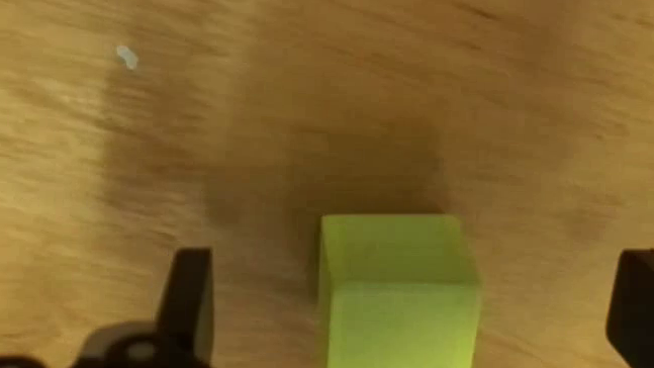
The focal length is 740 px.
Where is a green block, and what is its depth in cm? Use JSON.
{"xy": [396, 264], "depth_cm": 16.3}
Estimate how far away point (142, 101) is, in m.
0.17
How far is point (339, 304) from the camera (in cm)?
15.8
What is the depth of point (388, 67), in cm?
17.4
